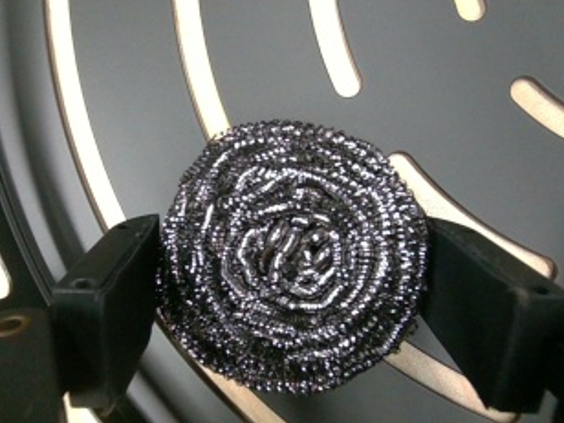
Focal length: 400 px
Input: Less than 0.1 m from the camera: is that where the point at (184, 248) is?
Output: yep
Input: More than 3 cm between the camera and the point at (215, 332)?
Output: yep
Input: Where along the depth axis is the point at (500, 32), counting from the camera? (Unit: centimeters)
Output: Depth: 12.0 cm.
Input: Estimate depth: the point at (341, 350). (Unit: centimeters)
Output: Its depth is about 8.3 cm.
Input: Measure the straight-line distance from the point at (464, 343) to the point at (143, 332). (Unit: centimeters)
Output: Just about 6.3 cm.
